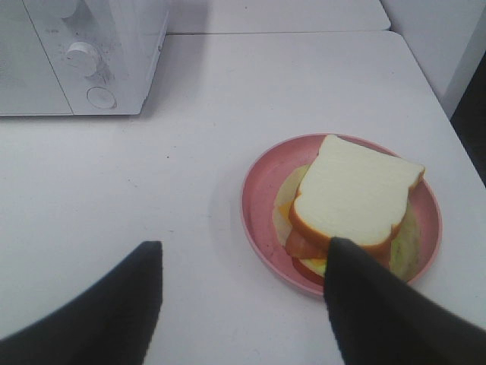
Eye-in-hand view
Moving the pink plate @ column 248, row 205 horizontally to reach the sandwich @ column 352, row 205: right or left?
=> right
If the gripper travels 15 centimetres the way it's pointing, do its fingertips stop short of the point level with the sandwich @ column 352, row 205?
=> yes
